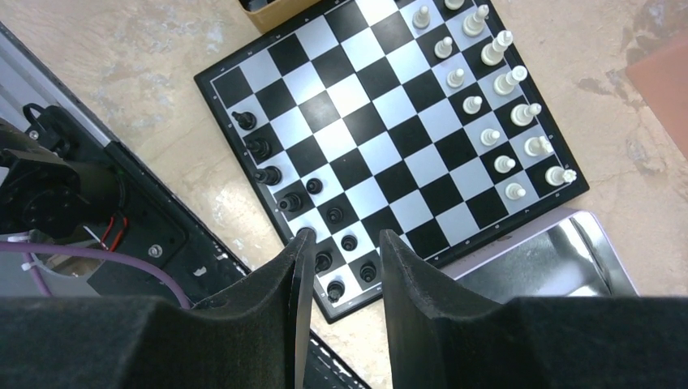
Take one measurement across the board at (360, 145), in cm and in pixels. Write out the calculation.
Physical size ≈ 28.1 cm
Edges: (260, 199), (521, 60)
Size in the image = √((521 - 260)² + (199 - 60)²) = 296 px
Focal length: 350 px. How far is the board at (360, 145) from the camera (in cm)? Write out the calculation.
Distance from the camera = focal length · physical size / size in the image = 350 · 28.1 / 296 = 33.2 cm
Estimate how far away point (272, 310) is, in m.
0.071
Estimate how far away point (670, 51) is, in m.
0.288
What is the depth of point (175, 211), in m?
0.365
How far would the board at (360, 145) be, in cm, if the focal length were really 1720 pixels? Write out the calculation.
Distance from the camera = focal length · physical size / size in the image = 1720 · 28.1 / 296 = 163.3 cm
